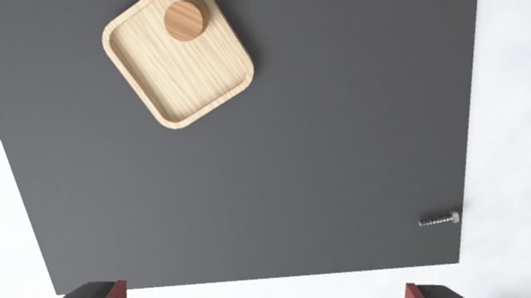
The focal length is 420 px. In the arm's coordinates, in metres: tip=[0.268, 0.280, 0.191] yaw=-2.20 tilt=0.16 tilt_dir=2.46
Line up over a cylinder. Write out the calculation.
Cylinder: pixel (186, 20)
Going straight down, the gripper lands at: (270, 60)
Gap right in the image ≈ -0.062 m
Gap up in the image ≈ 0.034 m
Image right, in the arm's axes = (cos(yaw), sin(yaw)) = (cos(-2.20), sin(-2.20)) = (-0.589, -0.808)
Image up, in the arm's axes = (-sin(yaw), cos(yaw)) = (0.808, -0.589)
Move = gap right × image right + gap up × image up = -0.062 × (-0.589, -0.808) + 0.034 × (0.808, -0.589) = (0.064, 0.030) m
Target = tip + move = (0.268, 0.280) + (0.064, 0.030) = (0.332, 0.310) m
Length of the move = √(0.064² + 0.030²) = 0.071 m
Lined up to begin with (within 0.02 m)? 0.071 ≥ 0.02, so no
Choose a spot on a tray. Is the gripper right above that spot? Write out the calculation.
Tray: pixel (177, 65)
Going straight down, the gripper lands at: (270, 60)
Gap right in the image ≈ -0.078 m
Gap up in the image ≈ -0.005 m
Image right, in the arm's axes = (cos(yaw), sin(yaw)) = (cos(-2.20), sin(-2.20)) = (-0.589, -0.808)
Image up, in the arm's axes = (-sin(yaw), cos(yaw)) = (0.808, -0.589)
Move = gap right × image right + gap up × image up = -0.078 × (-0.589, -0.808) + (-0.005) × (0.808, -0.589) = (0.042, 0.066) m
Target = tip + move = (0.268, 0.280) + (0.042, 0.066) = (0.310, 0.346) m
Length of the move = √(0.042² + 0.066²) = 0.078 m
Lined up (within 0.02 m)? 0.078 ≥ 0.02, so no
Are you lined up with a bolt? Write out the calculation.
Bolt: pixel (440, 218)
Going straight down, the gripper lands at: (270, 60)
Gap right in the image ≈ 0.161 m
Gap up in the image ≈ -0.144 m
Image right, in the arm's axes = (cos(yaw), sin(yaw)) = (cos(-2.20), sin(-2.20)) = (-0.589, -0.808)
Image up, in the arm's axes = (-sin(yaw), cos(yaw)) = (0.808, -0.589)
Move = gap right × image right + gap up × image up = 0.161 × (-0.589, -0.808) + (-0.144) × (0.808, -0.589) = (-0.211, -0.045) m
Target = tip + move = (0.268, 0.280) + (-0.211, -0.045) = (0.057, 0.235) m
Length of the move = √((-0.211)² + (-0.045)²) = 0.216 m
Lined up (within 0.02 m)? 0.216 ≥ 0.02, so no
